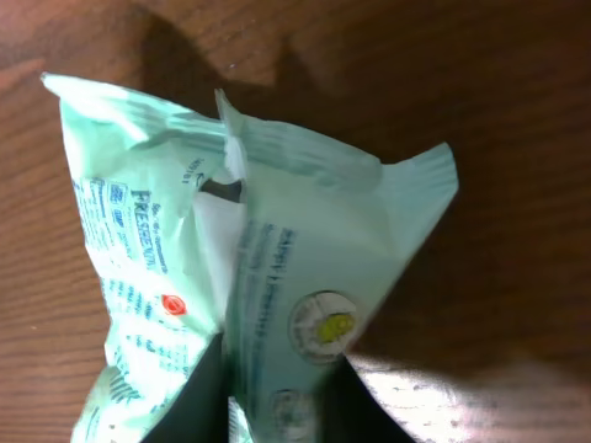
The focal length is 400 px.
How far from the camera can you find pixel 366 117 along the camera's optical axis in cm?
9.0

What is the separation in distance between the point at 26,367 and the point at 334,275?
13.6cm

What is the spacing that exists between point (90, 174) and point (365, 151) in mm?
62

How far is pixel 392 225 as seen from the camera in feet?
0.259

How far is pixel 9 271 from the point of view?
133mm

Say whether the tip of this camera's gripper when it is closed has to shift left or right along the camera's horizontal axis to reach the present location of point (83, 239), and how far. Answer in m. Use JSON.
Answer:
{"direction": "left", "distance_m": 0.059}

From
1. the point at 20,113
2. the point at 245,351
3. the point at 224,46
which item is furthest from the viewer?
the point at 20,113

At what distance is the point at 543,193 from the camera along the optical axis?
0.084 metres

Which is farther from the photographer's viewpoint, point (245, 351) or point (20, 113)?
point (20, 113)

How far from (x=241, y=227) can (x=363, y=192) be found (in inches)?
1.01

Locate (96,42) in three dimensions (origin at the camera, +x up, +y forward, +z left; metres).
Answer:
(0.049, 0.104, 0.054)

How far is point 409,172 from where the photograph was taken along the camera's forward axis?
86 mm

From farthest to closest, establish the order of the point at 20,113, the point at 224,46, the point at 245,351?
the point at 20,113
the point at 224,46
the point at 245,351

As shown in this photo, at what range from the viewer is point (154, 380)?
0.310ft

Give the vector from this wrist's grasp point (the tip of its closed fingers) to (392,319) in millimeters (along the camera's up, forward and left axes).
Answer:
(11, 3, -31)

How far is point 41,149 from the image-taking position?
0.118 metres

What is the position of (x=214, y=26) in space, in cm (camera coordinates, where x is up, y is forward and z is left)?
(4.7, 9.5, 2.0)

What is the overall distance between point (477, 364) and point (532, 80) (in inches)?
2.43

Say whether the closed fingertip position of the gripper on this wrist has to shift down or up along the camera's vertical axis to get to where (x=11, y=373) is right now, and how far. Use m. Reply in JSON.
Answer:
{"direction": "down", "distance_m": 0.024}

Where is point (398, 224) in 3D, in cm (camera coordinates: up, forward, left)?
(-0.1, 8.0, -2.0)

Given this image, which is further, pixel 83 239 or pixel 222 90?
pixel 83 239

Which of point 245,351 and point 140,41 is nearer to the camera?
point 245,351

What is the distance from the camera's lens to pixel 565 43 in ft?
0.254

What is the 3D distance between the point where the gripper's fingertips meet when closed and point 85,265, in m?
0.068

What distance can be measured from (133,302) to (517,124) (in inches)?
3.58

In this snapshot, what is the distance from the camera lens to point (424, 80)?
0.279 ft

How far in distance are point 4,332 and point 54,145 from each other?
79 millimetres
